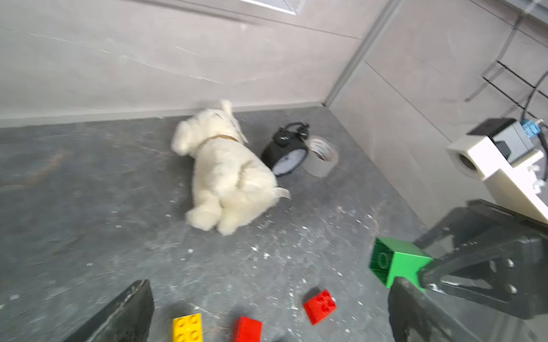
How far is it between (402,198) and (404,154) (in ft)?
0.442

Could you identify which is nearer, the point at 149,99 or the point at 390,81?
the point at 149,99

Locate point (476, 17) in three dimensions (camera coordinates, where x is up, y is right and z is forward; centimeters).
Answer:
(35.5, 49.7, 58.9)

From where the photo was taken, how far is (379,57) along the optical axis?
0.782 metres

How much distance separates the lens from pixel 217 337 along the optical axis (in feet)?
1.143

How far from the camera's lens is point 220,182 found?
1.164 feet

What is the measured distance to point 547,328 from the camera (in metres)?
0.632

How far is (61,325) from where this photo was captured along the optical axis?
291 mm

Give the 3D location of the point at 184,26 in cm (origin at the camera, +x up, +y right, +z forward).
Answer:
(26.6, -17.5, 46.1)

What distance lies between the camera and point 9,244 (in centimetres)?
31.1

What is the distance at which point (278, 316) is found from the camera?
39.9 centimetres

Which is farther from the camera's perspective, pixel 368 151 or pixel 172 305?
pixel 368 151

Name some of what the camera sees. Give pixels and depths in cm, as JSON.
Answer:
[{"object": "tape roll", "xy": [321, 155], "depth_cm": 66.8}, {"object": "black alarm clock", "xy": [285, 153], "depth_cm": 50.0}]

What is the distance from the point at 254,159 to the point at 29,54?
0.388 meters

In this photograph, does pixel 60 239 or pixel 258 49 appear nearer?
pixel 60 239

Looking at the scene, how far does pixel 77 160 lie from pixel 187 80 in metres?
0.268

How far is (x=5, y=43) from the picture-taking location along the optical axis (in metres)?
0.342

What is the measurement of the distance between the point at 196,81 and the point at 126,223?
33.6 centimetres
